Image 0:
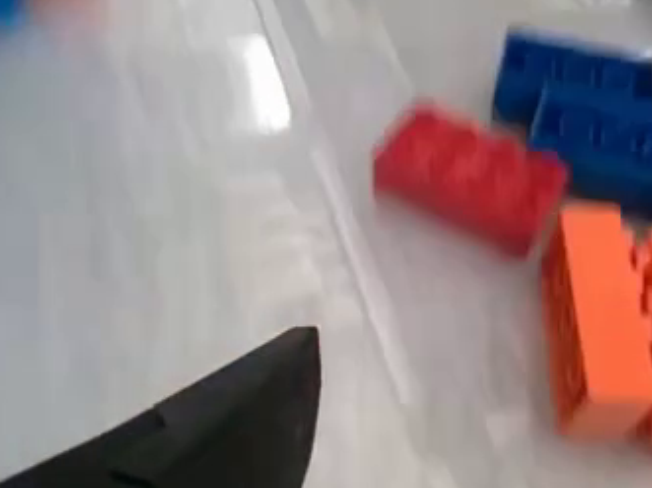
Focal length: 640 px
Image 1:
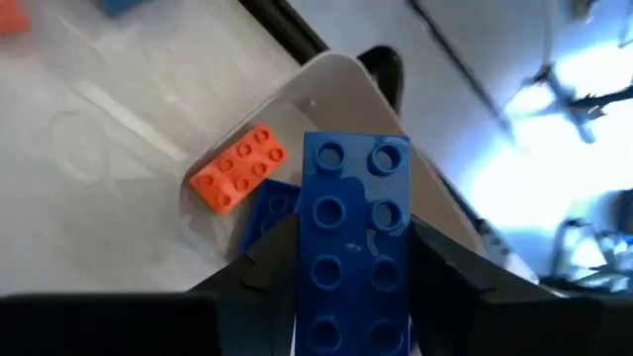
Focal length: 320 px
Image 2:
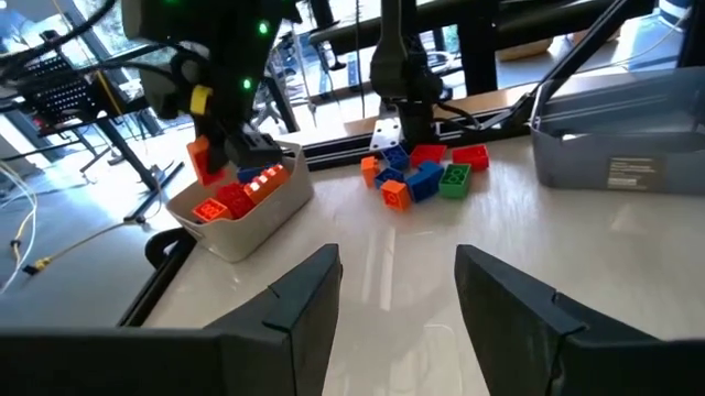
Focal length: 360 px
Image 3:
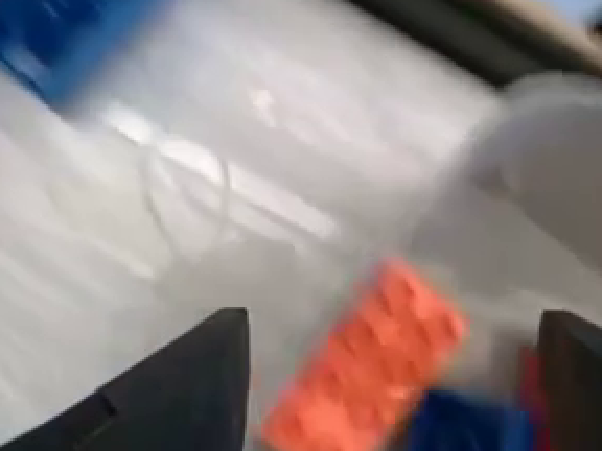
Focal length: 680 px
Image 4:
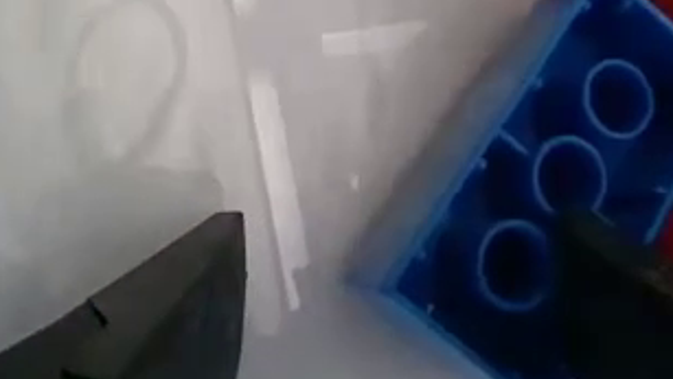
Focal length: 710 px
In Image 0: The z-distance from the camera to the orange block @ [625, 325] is 16.5 cm.
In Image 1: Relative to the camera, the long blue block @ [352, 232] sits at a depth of 9.0 cm.
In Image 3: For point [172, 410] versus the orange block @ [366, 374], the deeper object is the orange block @ [366, 374].
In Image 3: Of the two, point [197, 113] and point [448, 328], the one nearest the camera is point [448, 328].
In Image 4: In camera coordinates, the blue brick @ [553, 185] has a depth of 11.4 cm.
